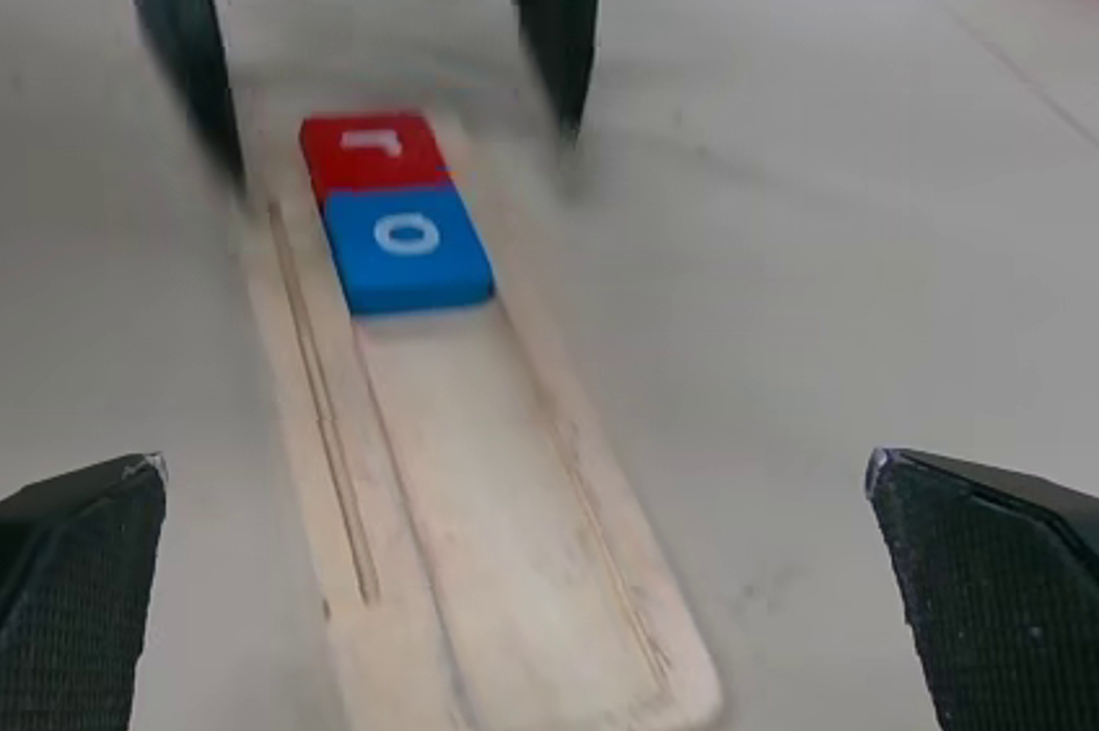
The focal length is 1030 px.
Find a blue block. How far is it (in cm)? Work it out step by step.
Pixel: (410, 255)
Opposite edges: (335, 255), (480, 244)
Size in the image = √((480 - 335)² + (255 - 244)²) = 145 px
True size ≈ 3.1 cm
Depth = focal length · true size / size in the image = 1030 · 3.1 / 145 = 22.0 cm
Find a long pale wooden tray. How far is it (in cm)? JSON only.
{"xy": [514, 636], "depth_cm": 16.6}
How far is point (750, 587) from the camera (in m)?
0.179
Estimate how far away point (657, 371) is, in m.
0.212
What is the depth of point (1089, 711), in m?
0.070
